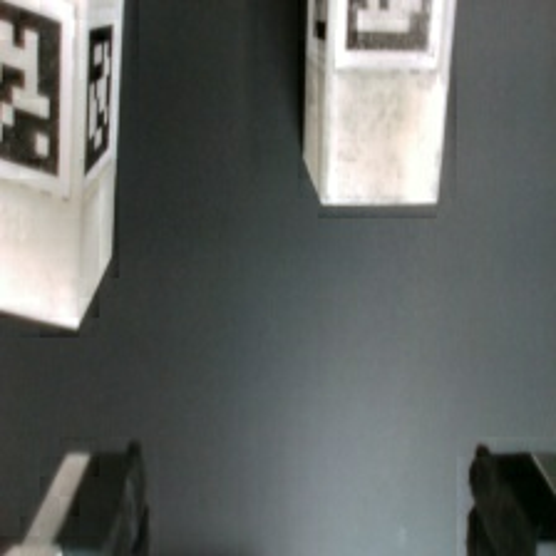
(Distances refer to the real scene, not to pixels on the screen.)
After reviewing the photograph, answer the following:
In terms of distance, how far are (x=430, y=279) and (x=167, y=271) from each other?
9.1 centimetres

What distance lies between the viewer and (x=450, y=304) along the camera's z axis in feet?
0.470

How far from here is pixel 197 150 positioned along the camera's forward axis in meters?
0.123

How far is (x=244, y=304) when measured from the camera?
0.441 ft

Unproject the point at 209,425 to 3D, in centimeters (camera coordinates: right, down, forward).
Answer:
(-2.6, 3.1, 14.1)

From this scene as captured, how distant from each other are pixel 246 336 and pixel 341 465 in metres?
0.048

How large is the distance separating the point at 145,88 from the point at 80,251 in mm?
35

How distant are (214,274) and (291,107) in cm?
4.0

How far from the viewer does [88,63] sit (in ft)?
0.301

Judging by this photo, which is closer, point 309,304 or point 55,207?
point 55,207

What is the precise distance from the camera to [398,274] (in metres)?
0.139

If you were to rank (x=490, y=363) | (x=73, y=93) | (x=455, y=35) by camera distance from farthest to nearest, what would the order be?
1. (x=490, y=363)
2. (x=455, y=35)
3. (x=73, y=93)

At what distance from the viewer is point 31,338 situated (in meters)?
0.128

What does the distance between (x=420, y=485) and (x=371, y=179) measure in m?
0.093

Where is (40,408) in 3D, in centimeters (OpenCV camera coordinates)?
(-8.1, 2.6, 13.2)

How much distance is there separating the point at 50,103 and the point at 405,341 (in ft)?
0.386

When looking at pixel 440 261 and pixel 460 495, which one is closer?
pixel 440 261

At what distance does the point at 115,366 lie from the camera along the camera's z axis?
13.3 centimetres

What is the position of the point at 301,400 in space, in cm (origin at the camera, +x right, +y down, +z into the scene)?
(0.7, 2.6, 14.4)

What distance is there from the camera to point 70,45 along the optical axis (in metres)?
0.087

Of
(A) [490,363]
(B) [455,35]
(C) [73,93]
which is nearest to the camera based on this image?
(C) [73,93]

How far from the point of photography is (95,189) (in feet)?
0.347
